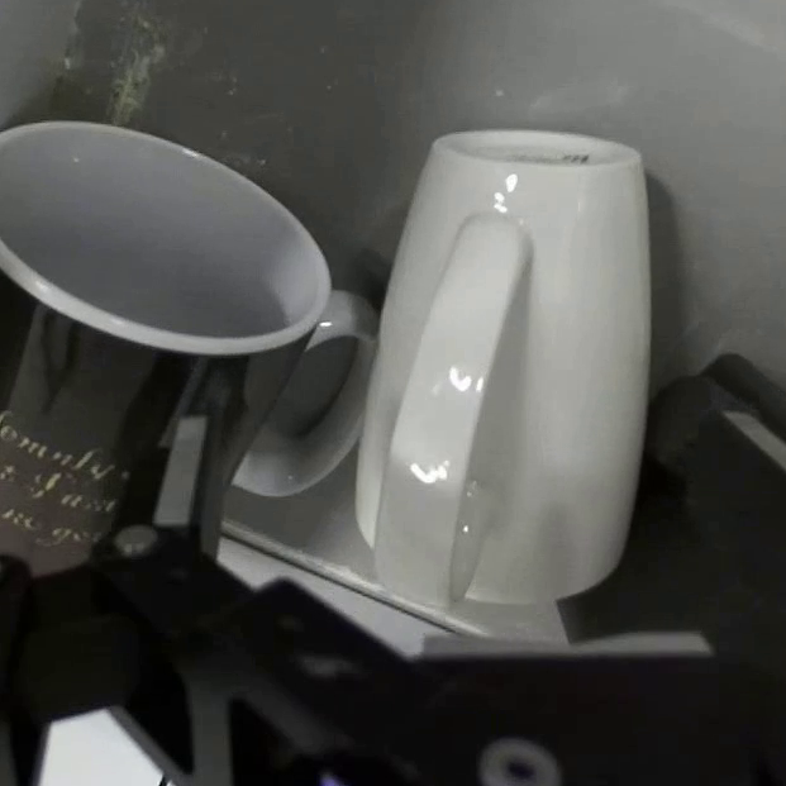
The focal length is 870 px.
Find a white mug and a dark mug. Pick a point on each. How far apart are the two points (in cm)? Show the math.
White mug: pixel (548, 365), depth ≈ 18.6 cm
Dark mug: pixel (27, 441), depth ≈ 18.8 cm
Offset in the image plane ≈ 11.4 cm
Depth offset = 18.8 - 18.6 = 0.2 cm
Distance = sqrt(offset in the image plane^2 + depth offset^2) = sqrt(11.4^2 + 0.2^2) = 11.4 cm
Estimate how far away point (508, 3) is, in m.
0.205
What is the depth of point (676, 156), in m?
0.218
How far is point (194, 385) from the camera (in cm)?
18.0
